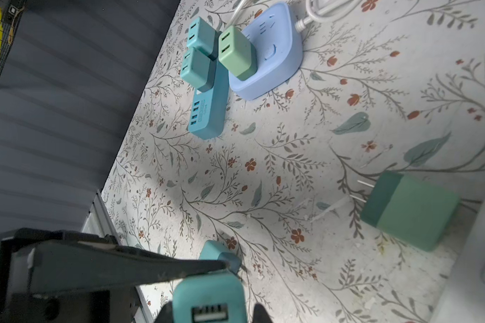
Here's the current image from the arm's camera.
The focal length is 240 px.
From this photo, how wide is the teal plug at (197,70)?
Looks like 5.0cm.
